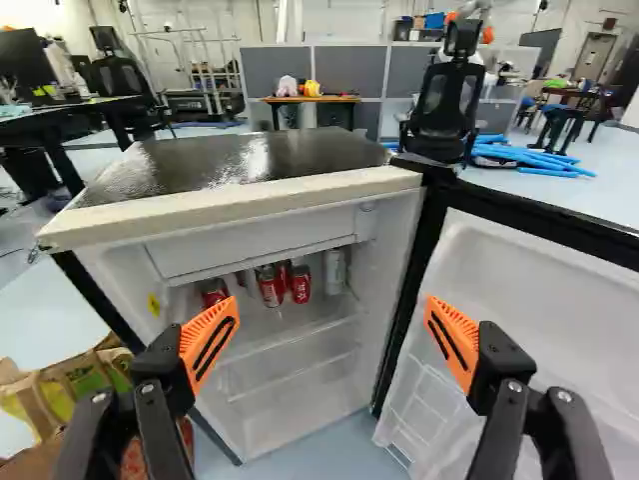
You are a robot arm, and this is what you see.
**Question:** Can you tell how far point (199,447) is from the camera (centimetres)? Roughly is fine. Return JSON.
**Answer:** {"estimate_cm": 70}

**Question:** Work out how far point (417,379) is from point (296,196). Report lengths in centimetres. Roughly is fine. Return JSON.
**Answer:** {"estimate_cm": 39}

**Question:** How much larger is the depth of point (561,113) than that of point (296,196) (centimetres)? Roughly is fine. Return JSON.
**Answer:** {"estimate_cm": 248}

